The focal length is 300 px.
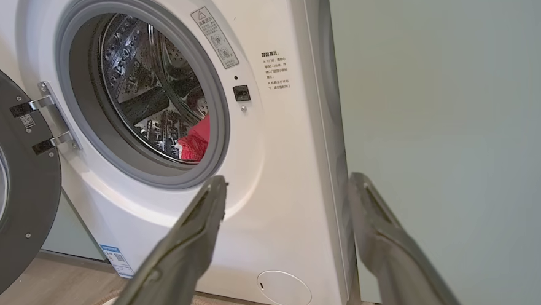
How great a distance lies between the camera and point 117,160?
23.96 inches

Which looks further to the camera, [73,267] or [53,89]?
[73,267]

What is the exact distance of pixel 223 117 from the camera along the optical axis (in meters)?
0.46

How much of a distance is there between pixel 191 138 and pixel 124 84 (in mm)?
196

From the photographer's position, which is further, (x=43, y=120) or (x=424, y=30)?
(x=43, y=120)

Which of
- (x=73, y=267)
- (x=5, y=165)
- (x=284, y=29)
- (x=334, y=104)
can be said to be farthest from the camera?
(x=73, y=267)

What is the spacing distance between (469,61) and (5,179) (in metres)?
0.71

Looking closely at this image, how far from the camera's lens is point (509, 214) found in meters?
0.38

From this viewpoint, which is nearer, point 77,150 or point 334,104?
point 334,104

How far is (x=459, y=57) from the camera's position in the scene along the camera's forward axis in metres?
0.31

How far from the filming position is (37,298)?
0.91 m

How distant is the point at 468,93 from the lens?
0.32 m

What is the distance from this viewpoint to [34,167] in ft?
1.84

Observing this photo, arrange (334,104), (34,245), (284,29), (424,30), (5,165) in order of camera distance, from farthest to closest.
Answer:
(34,245) → (5,165) → (334,104) → (284,29) → (424,30)

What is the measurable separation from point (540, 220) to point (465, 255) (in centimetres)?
11.0

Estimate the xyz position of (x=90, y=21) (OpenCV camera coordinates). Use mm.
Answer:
(-284, -206, 467)

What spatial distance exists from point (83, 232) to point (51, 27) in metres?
0.53

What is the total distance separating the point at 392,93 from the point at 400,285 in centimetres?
32.2

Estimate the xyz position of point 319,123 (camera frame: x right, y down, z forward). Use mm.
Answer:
(66, -39, 402)

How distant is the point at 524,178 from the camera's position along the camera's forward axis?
34.8 centimetres

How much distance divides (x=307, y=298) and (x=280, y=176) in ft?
0.95

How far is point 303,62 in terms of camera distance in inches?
14.20

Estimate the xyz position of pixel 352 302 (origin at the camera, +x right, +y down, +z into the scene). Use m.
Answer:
(0.174, 0.315, 0.642)
